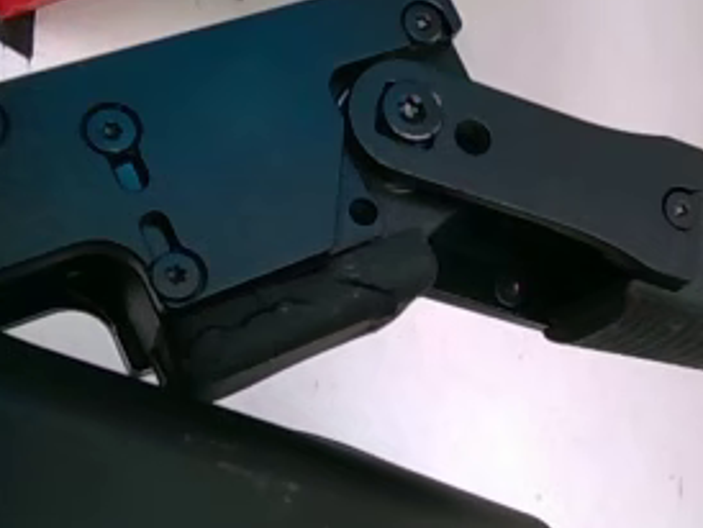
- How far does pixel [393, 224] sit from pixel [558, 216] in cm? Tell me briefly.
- Approximately 1.5 cm.
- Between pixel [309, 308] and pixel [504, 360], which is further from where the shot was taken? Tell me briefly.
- Pixel [504, 360] lies farther out.
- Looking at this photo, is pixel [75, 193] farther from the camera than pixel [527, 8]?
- nope
